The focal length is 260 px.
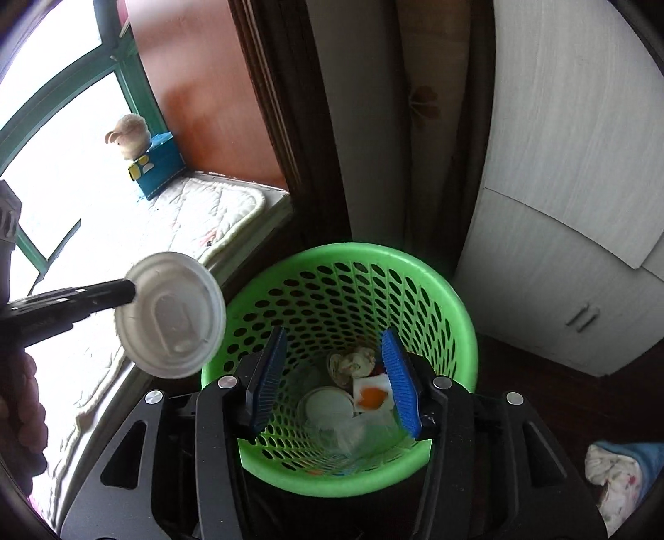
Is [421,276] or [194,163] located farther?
[194,163]

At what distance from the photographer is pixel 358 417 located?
0.344 m

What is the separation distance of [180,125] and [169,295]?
1.129ft

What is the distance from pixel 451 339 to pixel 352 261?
5.94 inches

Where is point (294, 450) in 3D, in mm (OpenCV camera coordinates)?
(-46, 212, 242)

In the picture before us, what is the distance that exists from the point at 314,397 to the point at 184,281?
0.960 ft

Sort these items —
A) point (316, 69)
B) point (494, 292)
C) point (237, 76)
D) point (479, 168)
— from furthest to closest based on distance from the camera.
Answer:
1. point (494, 292)
2. point (479, 168)
3. point (316, 69)
4. point (237, 76)

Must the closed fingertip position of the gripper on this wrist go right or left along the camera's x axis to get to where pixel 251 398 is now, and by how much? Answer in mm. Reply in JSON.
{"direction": "left", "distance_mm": 28}

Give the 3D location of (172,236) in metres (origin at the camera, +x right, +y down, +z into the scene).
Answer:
(-0.220, -0.044, 0.298)

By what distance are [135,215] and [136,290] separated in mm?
360

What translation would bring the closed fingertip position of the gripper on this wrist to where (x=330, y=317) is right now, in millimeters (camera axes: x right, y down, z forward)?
(-6, 37, 251)

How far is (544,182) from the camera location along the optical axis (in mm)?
275

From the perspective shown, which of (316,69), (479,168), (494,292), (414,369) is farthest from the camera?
(494,292)

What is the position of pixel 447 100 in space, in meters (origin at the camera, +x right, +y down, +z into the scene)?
(0.207, -0.307, 0.360)

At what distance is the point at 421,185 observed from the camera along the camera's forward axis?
1.835ft

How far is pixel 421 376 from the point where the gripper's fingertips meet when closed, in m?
0.057

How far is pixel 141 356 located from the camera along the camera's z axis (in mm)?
149

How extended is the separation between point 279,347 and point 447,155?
0.522 m

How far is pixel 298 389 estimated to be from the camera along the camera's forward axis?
1.242 ft

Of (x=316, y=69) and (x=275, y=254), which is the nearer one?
(x=316, y=69)

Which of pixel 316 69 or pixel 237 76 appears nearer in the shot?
pixel 237 76

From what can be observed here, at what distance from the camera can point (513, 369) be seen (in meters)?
0.572

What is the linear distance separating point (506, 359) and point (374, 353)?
1.613 feet

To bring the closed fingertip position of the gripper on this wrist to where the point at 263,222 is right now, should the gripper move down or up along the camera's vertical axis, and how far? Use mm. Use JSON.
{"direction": "up", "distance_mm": 90}

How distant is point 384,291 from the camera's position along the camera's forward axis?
1.053 ft

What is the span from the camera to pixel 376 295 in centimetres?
33.6

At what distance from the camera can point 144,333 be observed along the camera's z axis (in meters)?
0.155
